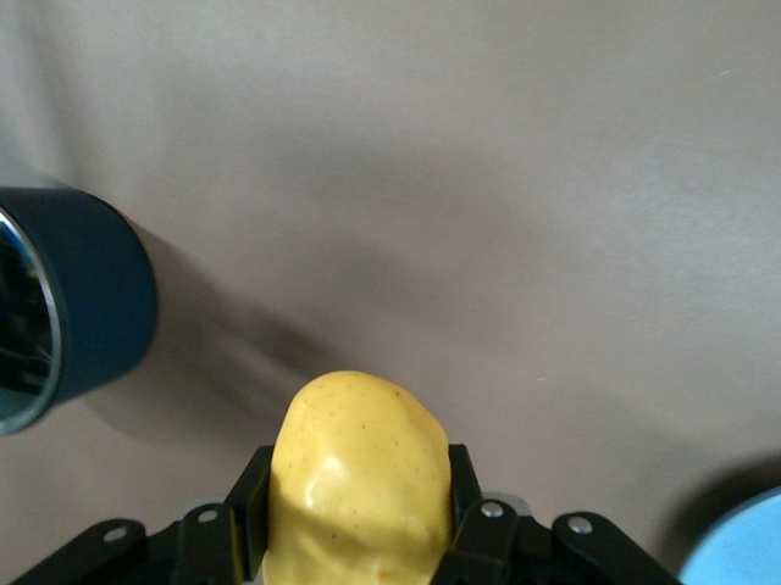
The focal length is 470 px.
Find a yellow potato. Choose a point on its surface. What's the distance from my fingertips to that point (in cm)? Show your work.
Where the fingertips would meet: at (362, 466), depth ≈ 16.4 cm
Yellow potato: at (359, 494), depth ≈ 11.6 cm
Forward = object depth - fingertip depth = 11.6 - 16.4 = -4.8 cm
Right of the fingertips ≈ 0.2 cm
Down from the fingertips ≈ -1.0 cm
Total distance = sqrt(forward^2 + right^2 + down^2) = sqrt((-4.8)^2 + 0.2^2 + (-1.0)^2) = 4.9 cm
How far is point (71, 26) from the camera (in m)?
0.326
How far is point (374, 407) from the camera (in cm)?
13.1
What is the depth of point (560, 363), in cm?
28.0
